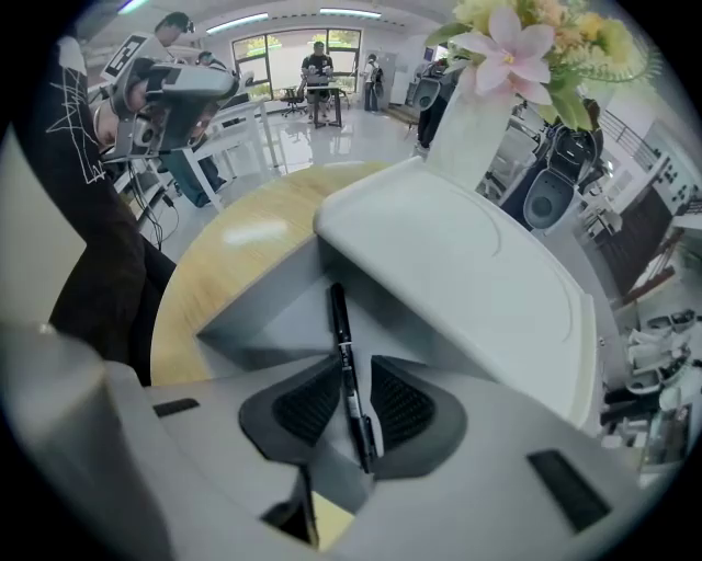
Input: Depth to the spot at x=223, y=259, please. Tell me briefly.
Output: Roughly 16.4 cm.
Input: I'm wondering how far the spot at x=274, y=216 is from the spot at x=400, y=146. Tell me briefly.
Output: ~280.1 cm
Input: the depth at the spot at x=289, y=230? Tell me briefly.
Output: Approximately 18.7 cm.
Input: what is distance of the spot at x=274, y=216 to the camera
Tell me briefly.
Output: Around 19.9 cm.
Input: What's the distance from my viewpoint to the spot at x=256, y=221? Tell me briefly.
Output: Somewhere near 19.4 cm.
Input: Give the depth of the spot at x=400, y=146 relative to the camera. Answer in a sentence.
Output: The depth is 209.1 cm.
